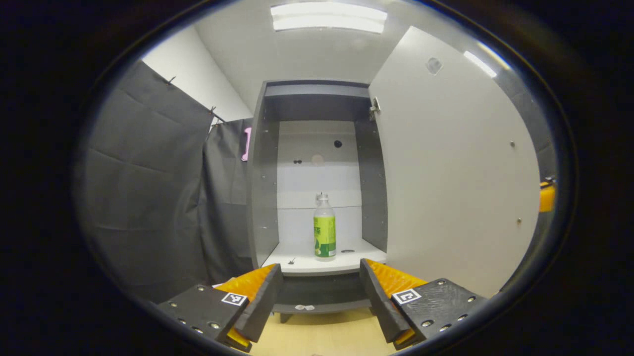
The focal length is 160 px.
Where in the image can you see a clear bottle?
(324, 227)

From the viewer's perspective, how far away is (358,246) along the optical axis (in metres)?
0.49

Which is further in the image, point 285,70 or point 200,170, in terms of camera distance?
point 285,70

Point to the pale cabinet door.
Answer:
(455, 163)

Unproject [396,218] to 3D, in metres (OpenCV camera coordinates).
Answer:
(0.186, 0.101, 0.326)

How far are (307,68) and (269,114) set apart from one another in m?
1.82

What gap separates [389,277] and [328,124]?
2.346 feet

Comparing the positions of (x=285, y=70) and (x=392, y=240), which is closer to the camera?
(x=392, y=240)

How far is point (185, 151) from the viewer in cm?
75.8

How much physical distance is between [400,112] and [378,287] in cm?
35.5

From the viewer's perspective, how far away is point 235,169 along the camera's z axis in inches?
38.87

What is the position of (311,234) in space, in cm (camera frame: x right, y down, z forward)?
(-2.1, 25.0, 61.7)

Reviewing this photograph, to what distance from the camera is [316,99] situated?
18.36 inches

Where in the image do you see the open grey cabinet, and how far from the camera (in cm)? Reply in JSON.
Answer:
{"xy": [262, 198], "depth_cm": 42.0}

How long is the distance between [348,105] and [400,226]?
1.567 feet

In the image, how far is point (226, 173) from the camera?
0.96 meters

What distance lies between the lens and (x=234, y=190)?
935 mm

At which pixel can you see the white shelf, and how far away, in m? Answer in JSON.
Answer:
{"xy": [317, 264], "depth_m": 0.359}

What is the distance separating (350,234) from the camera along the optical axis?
61.5 centimetres

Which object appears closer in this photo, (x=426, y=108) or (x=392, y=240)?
(x=426, y=108)

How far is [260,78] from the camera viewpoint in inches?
66.58
